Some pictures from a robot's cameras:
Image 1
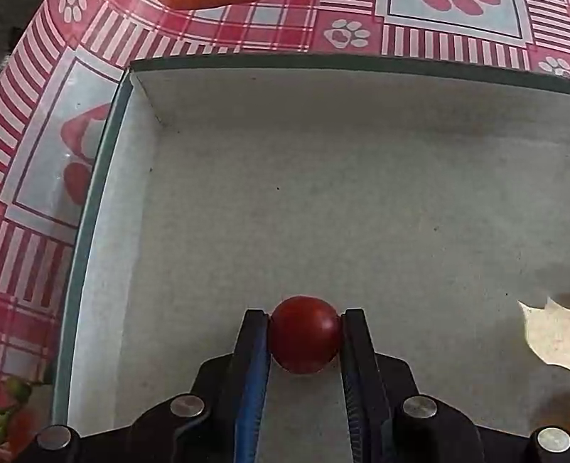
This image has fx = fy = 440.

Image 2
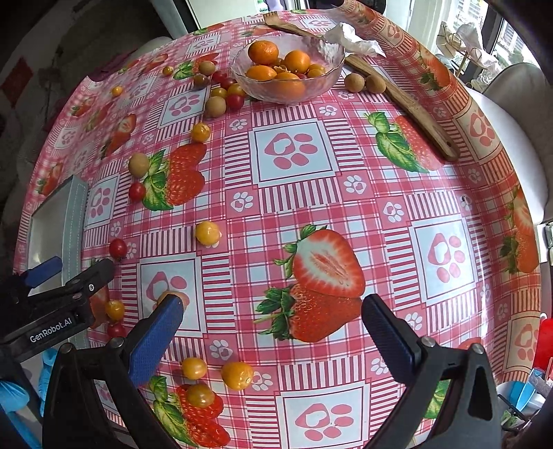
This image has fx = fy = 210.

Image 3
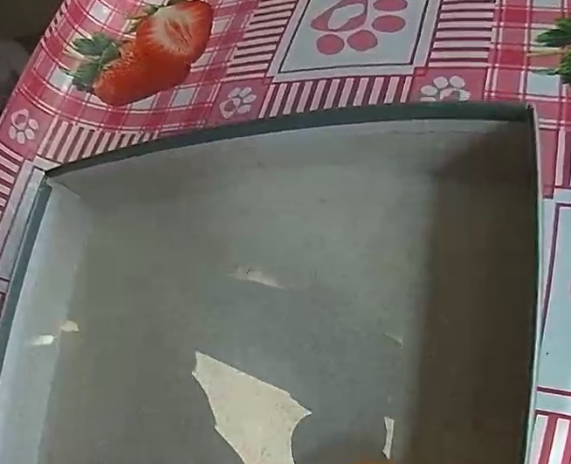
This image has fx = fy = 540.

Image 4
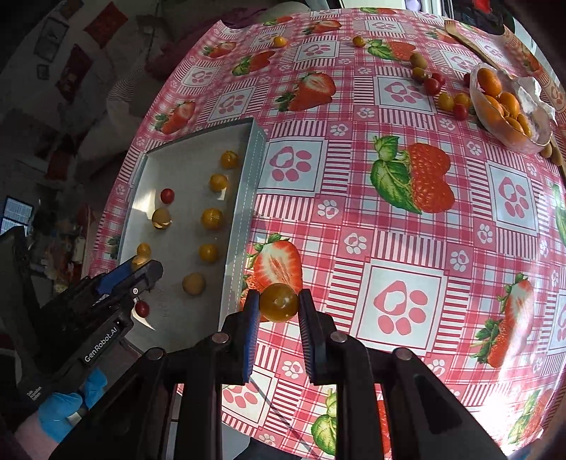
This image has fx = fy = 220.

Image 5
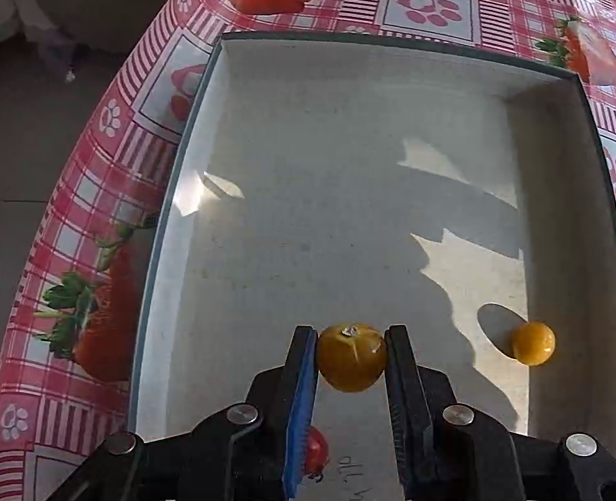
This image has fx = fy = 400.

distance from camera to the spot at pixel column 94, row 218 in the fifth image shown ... 17.9 cm
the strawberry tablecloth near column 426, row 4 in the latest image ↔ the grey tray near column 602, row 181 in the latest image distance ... 18.7 cm
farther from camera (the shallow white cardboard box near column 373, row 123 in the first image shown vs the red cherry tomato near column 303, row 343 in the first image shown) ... the shallow white cardboard box
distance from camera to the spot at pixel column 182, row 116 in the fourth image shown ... 33.4 cm
